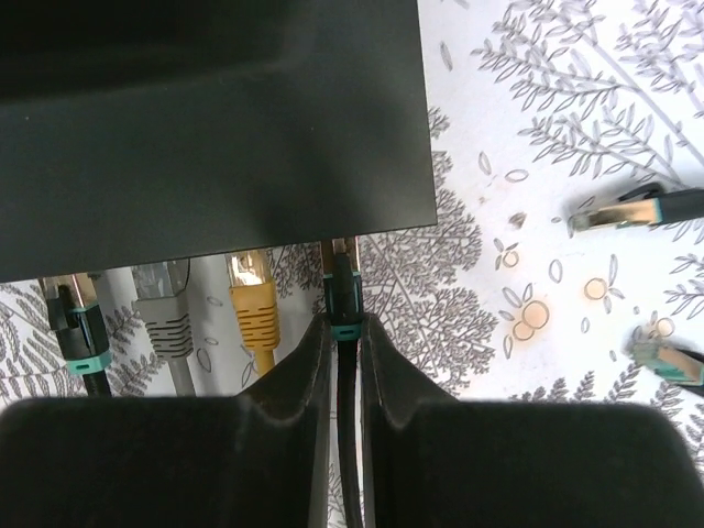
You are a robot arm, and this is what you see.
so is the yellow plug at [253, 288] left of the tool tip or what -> Yep.
